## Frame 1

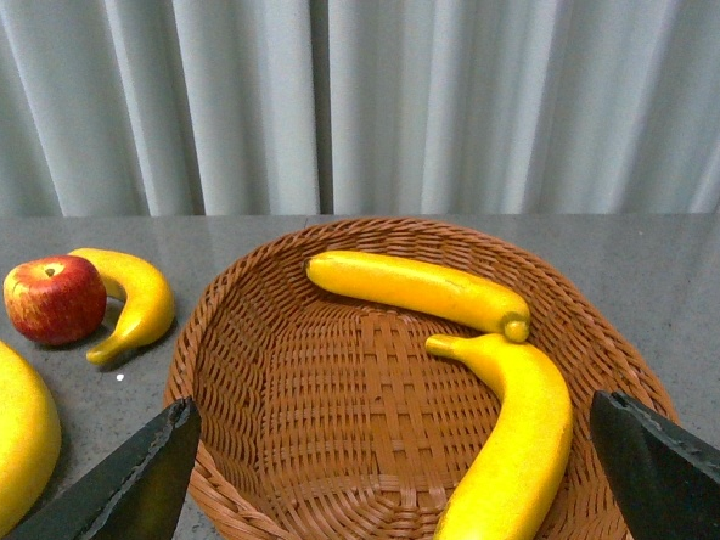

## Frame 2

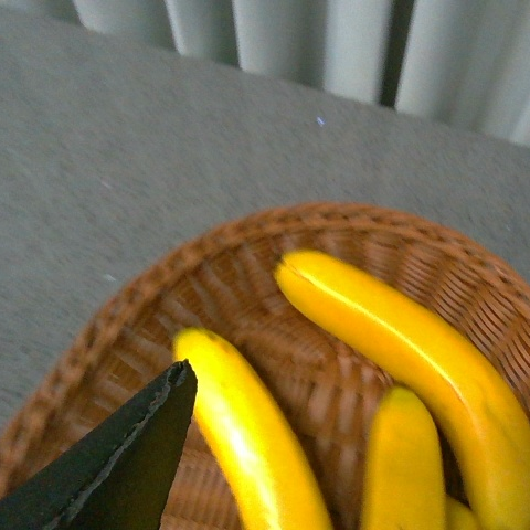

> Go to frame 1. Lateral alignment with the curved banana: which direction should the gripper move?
left
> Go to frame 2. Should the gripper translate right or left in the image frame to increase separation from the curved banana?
left
